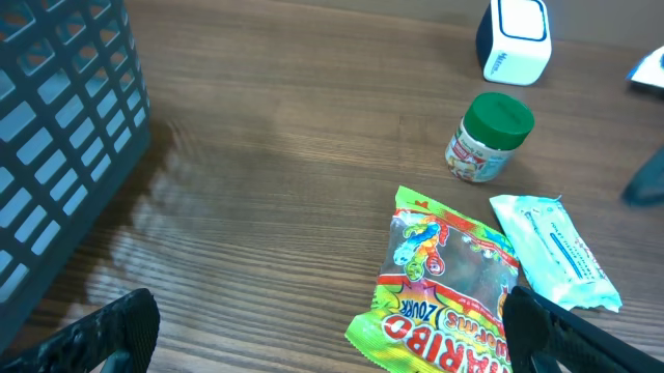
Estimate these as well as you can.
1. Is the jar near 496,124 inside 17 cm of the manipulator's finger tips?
No.
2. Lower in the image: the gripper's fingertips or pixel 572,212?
In the image, the gripper's fingertips appear lower than pixel 572,212.
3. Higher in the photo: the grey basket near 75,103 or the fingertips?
In the photo, the grey basket near 75,103 appears higher than the fingertips.
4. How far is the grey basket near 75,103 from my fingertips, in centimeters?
The gap is 26.7 cm.
